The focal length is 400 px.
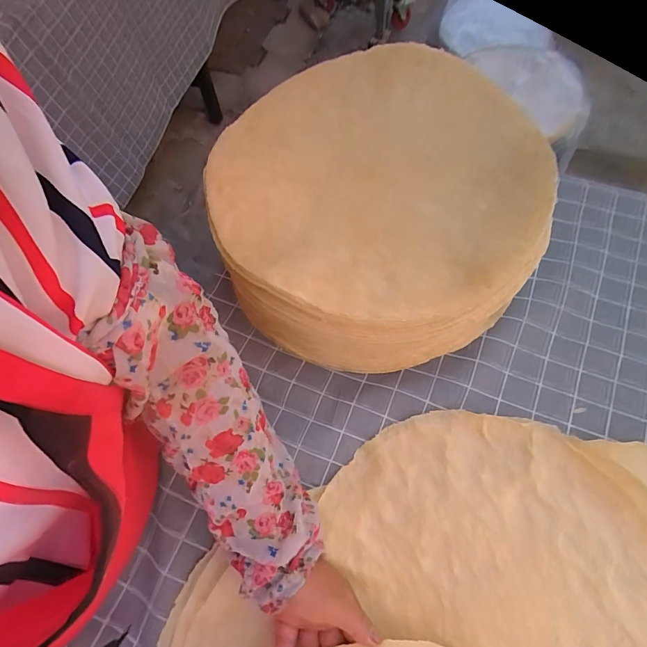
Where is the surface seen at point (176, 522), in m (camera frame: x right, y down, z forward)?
(-0.163, 0.220, 0.437)

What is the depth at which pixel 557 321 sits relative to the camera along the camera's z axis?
50.4 cm

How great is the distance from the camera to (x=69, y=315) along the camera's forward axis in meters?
0.195

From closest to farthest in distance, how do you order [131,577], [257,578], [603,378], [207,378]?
1. [207,378]
2. [257,578]
3. [131,577]
4. [603,378]

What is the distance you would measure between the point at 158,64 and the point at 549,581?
1489 millimetres

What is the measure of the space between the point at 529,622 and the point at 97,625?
434 mm

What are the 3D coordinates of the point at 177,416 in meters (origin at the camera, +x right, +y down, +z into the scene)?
(-0.111, 0.070, 0.300)

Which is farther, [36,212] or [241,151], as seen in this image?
[241,151]

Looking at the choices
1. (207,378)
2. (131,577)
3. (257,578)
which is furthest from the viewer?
(131,577)

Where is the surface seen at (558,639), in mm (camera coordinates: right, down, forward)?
(220, 295, 370)

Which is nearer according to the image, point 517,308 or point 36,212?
point 36,212

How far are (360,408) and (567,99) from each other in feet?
3.379

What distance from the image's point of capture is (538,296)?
0.513 m

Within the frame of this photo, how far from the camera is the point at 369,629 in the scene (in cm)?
34.9

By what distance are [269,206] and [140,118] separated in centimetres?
98.4

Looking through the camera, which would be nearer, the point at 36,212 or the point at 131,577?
the point at 36,212

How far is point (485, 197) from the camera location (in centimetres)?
43.0

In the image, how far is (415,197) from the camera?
1.420 feet

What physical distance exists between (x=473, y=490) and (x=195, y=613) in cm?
31.3

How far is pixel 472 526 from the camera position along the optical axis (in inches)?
16.09

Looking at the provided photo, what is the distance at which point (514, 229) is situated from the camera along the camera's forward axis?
39.7 cm

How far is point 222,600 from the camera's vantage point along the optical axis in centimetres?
40.3

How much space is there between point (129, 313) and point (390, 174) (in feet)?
1.100
